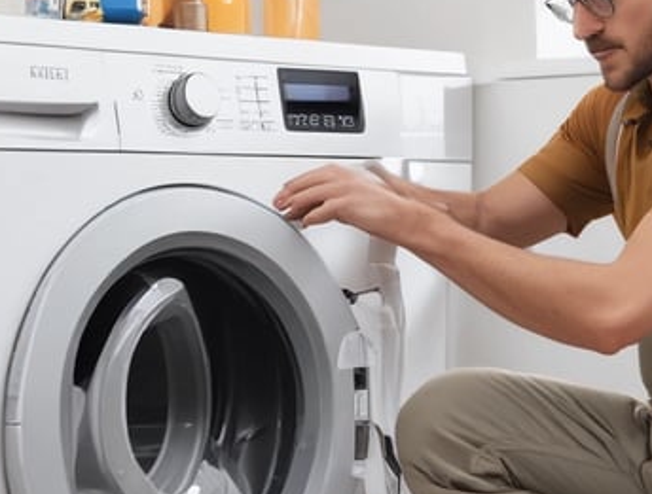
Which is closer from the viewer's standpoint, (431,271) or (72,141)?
(72,141)

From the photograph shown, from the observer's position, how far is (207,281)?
6.65 ft

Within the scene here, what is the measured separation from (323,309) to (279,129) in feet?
0.69

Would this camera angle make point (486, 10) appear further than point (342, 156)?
Yes

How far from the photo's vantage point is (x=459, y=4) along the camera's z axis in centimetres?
274

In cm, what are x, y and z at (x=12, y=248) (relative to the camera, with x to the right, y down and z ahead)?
(-31, 0, 177)

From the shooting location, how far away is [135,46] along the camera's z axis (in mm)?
1913

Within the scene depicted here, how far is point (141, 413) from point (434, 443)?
0.40m

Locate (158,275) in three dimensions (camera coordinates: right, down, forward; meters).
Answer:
(-0.19, 0.03, 1.96)

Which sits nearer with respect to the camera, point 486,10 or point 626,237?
point 626,237

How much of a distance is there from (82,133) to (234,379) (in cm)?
39

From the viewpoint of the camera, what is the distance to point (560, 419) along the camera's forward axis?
221 cm

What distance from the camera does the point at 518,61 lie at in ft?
8.61

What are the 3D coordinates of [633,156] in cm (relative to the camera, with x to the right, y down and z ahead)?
(36, -11, 209)

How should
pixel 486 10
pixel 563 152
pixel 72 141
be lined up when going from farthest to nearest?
pixel 486 10
pixel 563 152
pixel 72 141

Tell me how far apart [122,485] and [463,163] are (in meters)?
0.76

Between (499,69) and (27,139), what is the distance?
3.39 ft

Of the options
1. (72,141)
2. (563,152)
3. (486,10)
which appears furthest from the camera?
(486,10)

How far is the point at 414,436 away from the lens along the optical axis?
2.20 metres

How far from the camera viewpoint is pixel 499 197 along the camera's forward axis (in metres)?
2.25

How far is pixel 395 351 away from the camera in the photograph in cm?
217

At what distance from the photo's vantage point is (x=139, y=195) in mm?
1866

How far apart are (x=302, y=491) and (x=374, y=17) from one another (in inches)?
41.7
